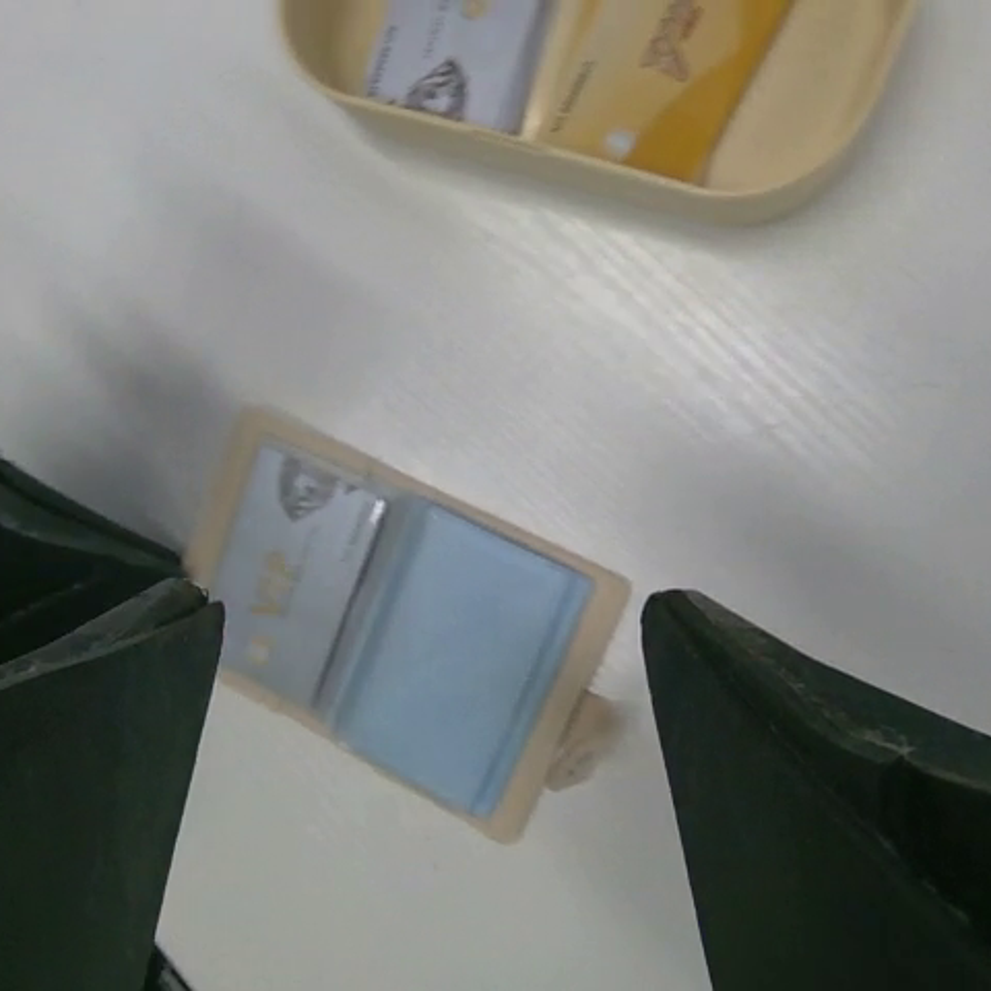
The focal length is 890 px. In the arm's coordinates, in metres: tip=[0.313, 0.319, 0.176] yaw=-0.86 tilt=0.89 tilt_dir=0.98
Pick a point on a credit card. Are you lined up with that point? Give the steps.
Credit card: at (459, 46)
Going straight down, the gripper lands at: (580, 535)
Offset right in the picture ≈ -0.040 m
Offset up in the picture ≈ 0.165 m
Picture right, in the arm's axes = (cos(yaw), sin(yaw)) = (cos(-0.86), sin(-0.86)) = (0.652, -0.758)
Picture up, in the arm's axes = (-sin(yaw), cos(yaw)) = (0.758, 0.652)
Move = offset right · picture right + offset up · picture up = -0.040 · (0.652, -0.758) + 0.165 · (0.758, 0.652) = (0.099, 0.138) m
Goal = tip + move = (0.313, 0.319) + (0.099, 0.138) = (0.412, 0.457) m
Distance to move = √(0.099² + 0.138²) = 0.170 m
Lined up (within 0.02 m)? 0.170 ≥ 0.02, so no
